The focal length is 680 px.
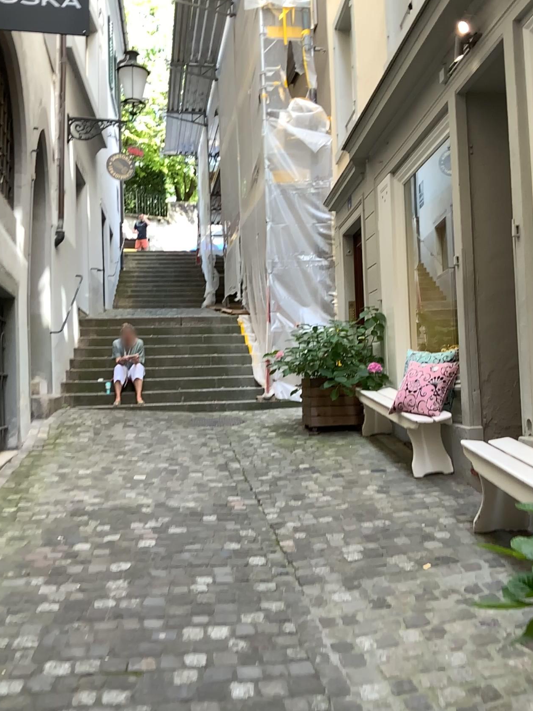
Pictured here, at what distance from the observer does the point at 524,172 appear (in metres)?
3.58

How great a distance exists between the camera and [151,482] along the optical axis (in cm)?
488

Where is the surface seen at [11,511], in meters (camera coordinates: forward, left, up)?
(4.20, 1.58, -0.96)

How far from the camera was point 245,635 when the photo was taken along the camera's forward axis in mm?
2619

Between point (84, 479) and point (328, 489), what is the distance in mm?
1798

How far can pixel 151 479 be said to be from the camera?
497cm

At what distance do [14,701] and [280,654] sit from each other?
0.91m

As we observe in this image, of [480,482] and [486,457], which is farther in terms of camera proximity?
[480,482]

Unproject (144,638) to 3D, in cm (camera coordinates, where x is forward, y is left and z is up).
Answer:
(257, 46, -107)

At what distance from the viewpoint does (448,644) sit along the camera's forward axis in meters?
2.47

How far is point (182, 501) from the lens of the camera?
174 inches

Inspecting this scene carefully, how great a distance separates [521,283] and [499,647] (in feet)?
6.32

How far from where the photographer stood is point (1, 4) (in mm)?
3928

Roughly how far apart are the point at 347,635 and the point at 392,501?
1701mm

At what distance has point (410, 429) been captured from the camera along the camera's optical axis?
4.79m

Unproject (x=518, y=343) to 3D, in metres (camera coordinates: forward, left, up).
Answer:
(3.74, -1.40, 0.07)

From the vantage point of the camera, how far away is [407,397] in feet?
15.6

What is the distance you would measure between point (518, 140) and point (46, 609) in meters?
3.26

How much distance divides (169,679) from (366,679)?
0.67 metres
